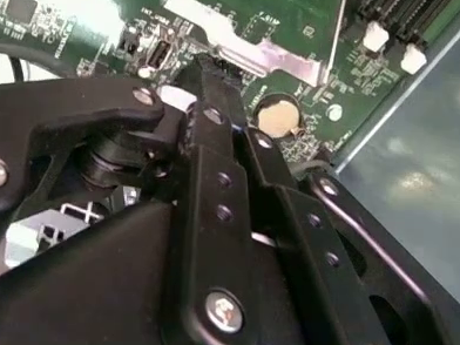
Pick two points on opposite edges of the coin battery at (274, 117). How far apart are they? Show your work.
Real size ~ 2.1 cm
Edge pixels: (255, 117), (300, 117)
Size in the image = 300 - 255 = 45 px
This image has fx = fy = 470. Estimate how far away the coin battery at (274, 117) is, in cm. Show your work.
Distance from the camera = focal length * real size / size in the image = 470 * 2.1 / 45 = 21.9 cm
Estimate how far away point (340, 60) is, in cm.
20.7
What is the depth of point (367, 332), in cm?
7.1
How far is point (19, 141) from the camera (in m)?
0.078
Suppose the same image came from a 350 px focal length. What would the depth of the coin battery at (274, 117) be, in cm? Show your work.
Distance from the camera = focal length * real size / size in the image = 350 * 2.1 / 45 = 16.3 cm
